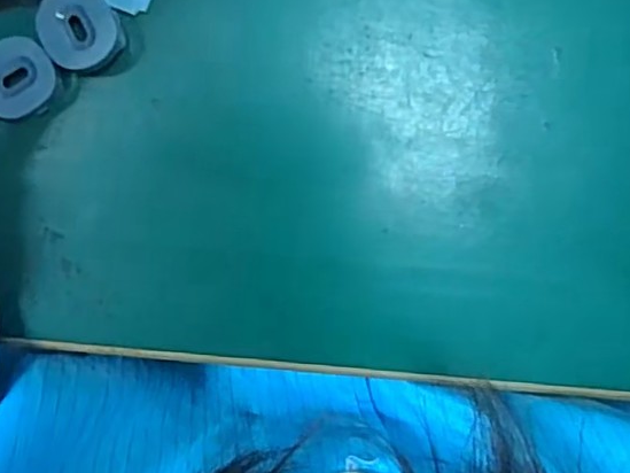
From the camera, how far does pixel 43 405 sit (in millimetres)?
228

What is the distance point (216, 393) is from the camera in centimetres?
28.8

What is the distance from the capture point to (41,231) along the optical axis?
0.248 meters

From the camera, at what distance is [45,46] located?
0.226 metres

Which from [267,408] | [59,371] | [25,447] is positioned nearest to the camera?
[25,447]

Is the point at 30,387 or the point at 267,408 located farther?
the point at 267,408

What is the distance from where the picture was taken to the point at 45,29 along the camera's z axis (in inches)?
8.91

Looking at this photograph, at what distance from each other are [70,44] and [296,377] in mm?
156

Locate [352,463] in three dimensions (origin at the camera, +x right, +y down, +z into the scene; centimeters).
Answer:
(1.2, 7.3, 23.5)

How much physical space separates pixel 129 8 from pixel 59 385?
131 millimetres

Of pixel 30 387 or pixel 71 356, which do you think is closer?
pixel 30 387

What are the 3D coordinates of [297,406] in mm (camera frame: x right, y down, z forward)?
(-7, 65, 278)

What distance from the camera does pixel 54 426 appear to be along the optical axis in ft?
0.740

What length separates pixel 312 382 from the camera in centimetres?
29.2

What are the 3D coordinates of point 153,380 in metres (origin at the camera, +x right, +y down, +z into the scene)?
(-0.062, 0.055, 0.270)

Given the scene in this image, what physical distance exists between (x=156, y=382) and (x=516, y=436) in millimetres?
130

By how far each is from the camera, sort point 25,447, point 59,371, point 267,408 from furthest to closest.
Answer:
point 267,408, point 59,371, point 25,447

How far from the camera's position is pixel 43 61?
0.228 meters

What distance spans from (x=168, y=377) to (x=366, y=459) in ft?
0.283

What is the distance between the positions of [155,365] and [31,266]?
0.061 metres

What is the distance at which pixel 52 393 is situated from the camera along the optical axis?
234 millimetres

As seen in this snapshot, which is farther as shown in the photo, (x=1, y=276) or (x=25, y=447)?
(x=1, y=276)
